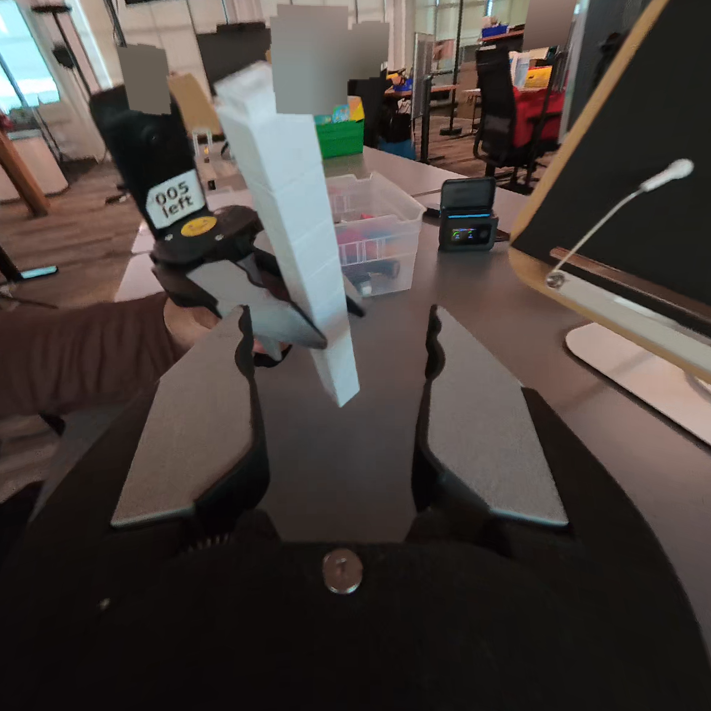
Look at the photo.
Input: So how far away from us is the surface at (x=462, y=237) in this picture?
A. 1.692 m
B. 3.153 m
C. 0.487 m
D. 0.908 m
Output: C. 0.487 m
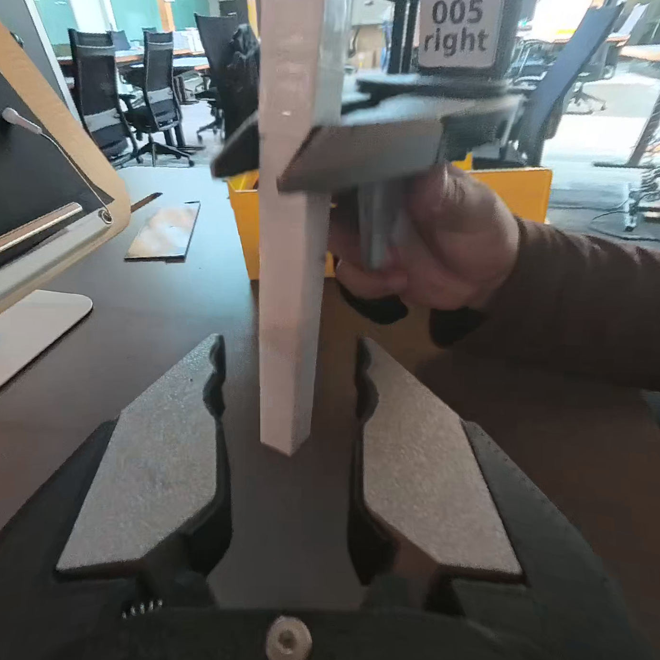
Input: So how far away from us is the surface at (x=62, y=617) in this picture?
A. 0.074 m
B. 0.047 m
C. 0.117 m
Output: B. 0.047 m
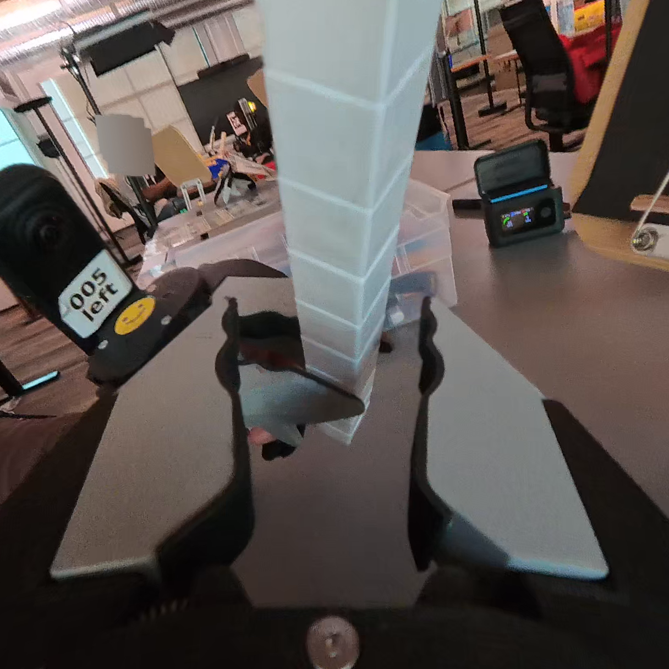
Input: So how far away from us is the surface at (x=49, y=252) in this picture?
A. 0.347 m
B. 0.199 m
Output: B. 0.199 m
